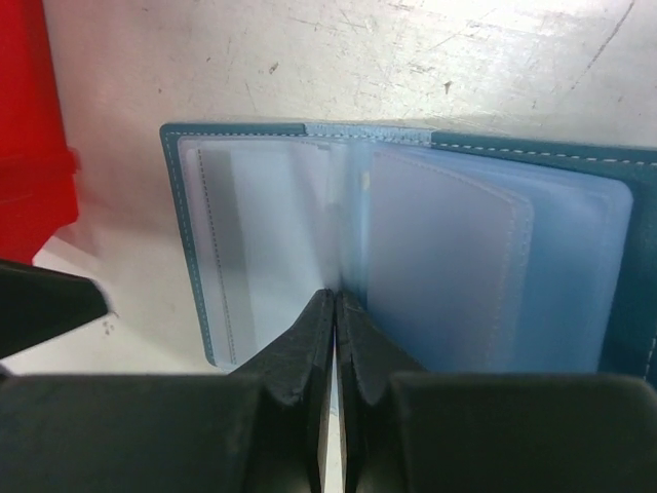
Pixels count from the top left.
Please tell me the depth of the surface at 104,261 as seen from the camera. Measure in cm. 22.1cm
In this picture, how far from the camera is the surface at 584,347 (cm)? 11.1cm
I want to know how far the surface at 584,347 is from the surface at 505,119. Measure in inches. 2.4in
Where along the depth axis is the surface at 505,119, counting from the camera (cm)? 10.8cm
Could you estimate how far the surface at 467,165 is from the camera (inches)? 4.5in
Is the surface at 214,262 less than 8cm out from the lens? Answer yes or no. no
